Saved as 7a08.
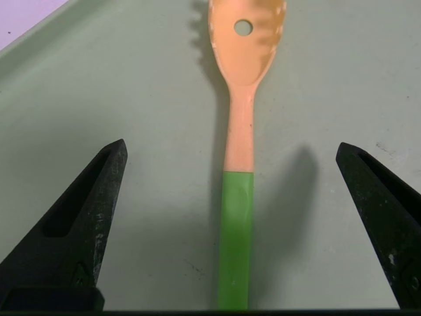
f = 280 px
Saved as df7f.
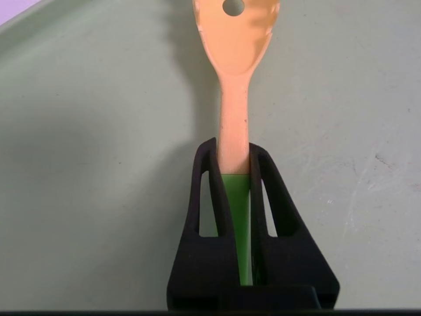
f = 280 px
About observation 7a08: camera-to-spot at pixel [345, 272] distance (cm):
14
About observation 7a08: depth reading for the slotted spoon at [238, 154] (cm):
13
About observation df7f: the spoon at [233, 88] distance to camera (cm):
12
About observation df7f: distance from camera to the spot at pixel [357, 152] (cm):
14
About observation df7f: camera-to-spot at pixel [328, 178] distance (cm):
14
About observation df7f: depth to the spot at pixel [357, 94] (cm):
14
